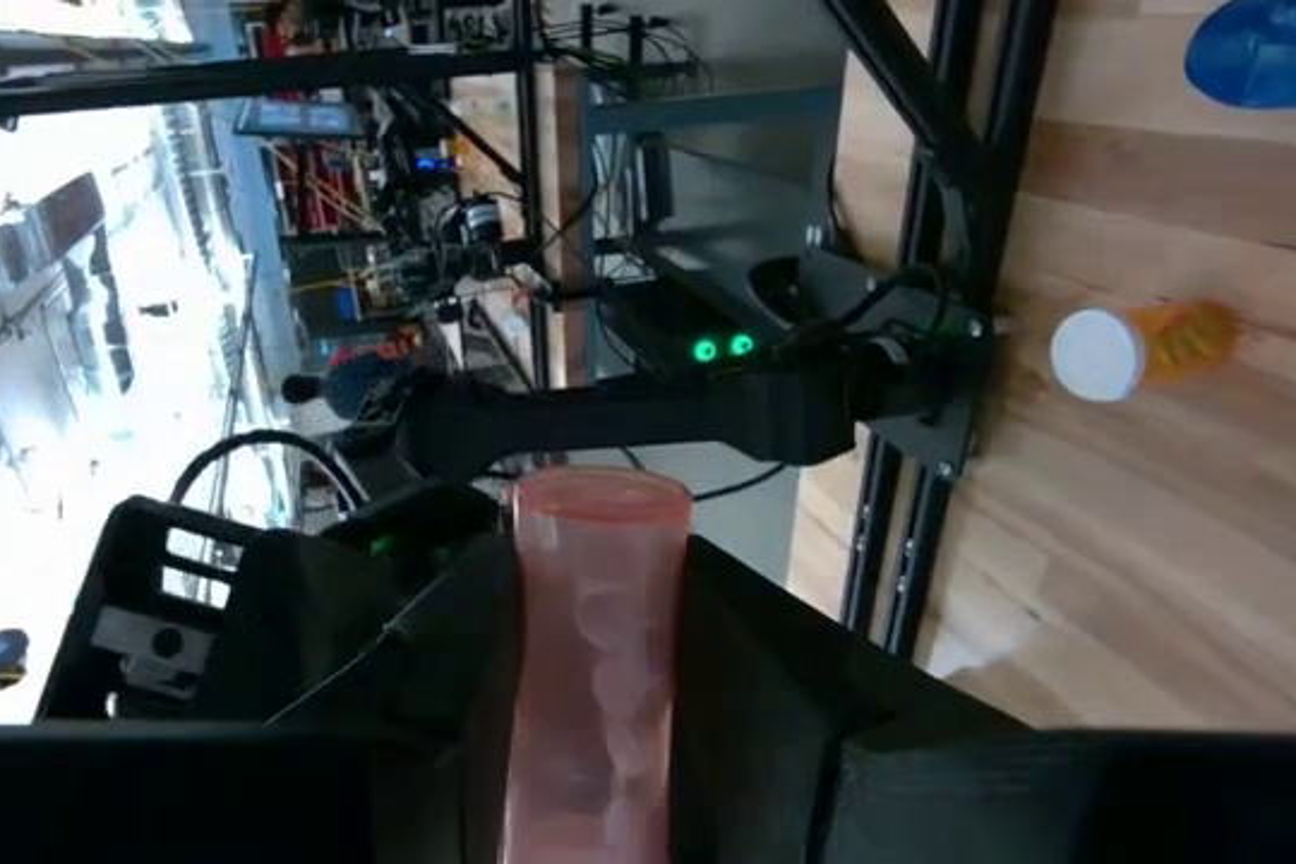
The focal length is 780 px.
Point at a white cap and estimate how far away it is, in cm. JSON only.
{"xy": [1098, 344], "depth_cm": 38.1}
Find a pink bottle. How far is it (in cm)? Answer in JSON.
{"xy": [603, 517], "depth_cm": 9.3}
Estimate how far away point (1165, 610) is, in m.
0.441
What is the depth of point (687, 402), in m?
0.551
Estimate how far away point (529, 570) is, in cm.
9.5
